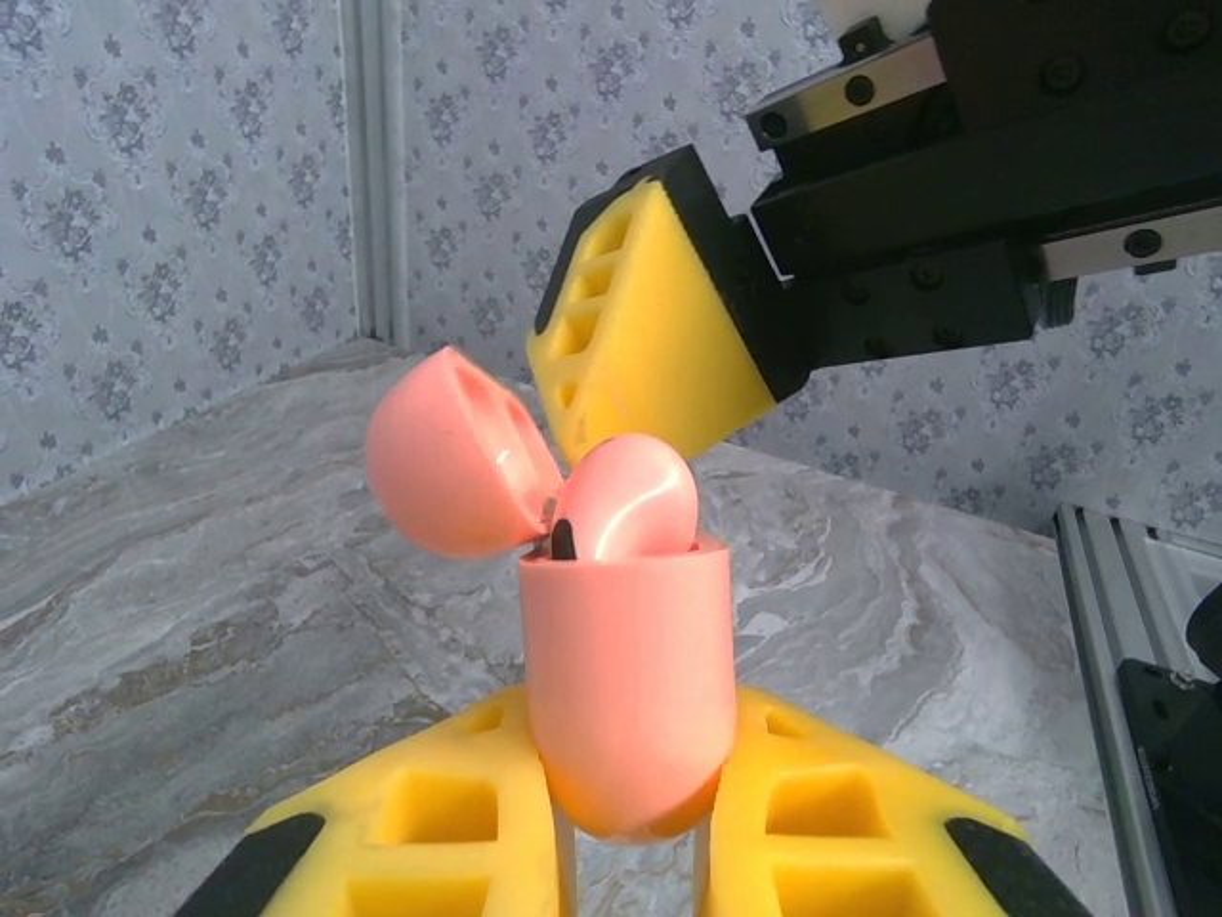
Q: What's the range from the camera to the lid located at <449, 455>?
A: 0.07 m
Q: Distance of the coral case located at <632, 650> from the lens?
A: 0.07 m
